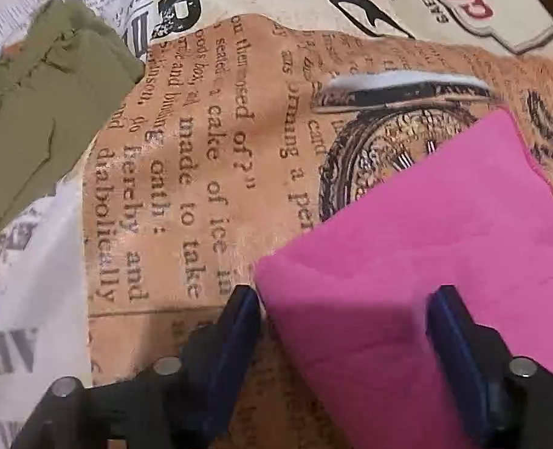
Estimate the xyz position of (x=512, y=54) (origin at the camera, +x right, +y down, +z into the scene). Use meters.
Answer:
(0.180, -0.134, 0.227)

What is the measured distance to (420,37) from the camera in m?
0.220

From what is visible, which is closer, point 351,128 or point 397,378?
point 397,378

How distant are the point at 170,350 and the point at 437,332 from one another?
8.5 centimetres

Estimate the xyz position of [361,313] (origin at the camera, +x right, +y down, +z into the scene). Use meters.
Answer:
(0.025, 0.028, 0.111)

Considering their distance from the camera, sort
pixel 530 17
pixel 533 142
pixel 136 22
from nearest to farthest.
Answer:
pixel 533 142
pixel 136 22
pixel 530 17

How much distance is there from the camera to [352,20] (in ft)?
0.670

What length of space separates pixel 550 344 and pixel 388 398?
0.065 m

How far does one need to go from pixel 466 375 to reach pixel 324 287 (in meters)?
0.054

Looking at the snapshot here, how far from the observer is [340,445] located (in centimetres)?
10.7

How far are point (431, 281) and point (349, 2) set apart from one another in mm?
193

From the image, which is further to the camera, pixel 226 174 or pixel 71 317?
pixel 226 174

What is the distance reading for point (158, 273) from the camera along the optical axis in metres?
0.124

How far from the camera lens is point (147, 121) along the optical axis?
14.2 centimetres

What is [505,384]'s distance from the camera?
6.6 centimetres

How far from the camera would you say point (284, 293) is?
120 millimetres

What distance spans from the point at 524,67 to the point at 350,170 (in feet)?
0.632

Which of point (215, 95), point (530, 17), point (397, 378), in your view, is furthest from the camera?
point (530, 17)

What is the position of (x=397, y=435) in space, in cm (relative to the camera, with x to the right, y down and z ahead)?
(3.3, 6.4, 9.4)

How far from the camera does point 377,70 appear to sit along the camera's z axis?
17.0 centimetres

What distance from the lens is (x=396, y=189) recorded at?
13.8cm

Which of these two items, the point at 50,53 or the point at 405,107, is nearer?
the point at 405,107
